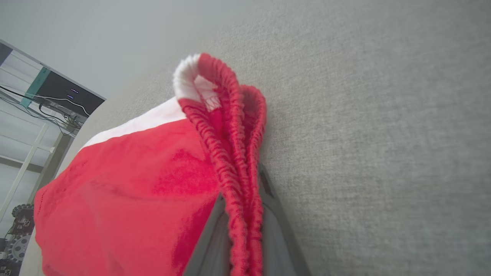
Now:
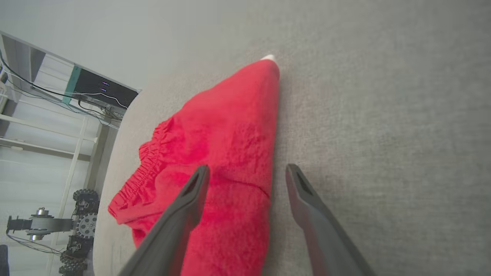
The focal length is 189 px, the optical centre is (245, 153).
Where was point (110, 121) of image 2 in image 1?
[72, 130]
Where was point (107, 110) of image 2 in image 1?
[71, 118]
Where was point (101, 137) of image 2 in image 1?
[59, 147]
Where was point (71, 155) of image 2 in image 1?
[20, 164]
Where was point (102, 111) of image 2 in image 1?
[66, 119]
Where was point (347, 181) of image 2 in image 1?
[318, 184]
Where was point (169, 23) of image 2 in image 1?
[151, 37]
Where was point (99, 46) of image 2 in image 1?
[73, 49]
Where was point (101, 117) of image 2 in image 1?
[63, 125]
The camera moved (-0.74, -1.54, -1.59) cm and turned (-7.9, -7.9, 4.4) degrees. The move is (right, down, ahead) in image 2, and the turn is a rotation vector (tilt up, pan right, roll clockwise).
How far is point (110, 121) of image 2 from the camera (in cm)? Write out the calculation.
Same point in image 1: (72, 130)
Lens distortion: small
With the camera's turn undone = (72, 130) rotated by (7.9, 7.9, -4.4) degrees = (110, 118)
Disparity in y = 118 - 121 = -3 px, too small to triangulate
Estimated depth ≈ 156.7 cm
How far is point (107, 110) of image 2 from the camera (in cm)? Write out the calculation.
Same point in image 1: (71, 118)
Lens distortion: small
With the camera's turn undone = (71, 118) rotated by (7.9, 7.9, -4.4) degrees = (107, 107)
Disparity in y = 107 - 110 = -3 px, too small to triangulate
Estimated depth ≈ 151.9 cm
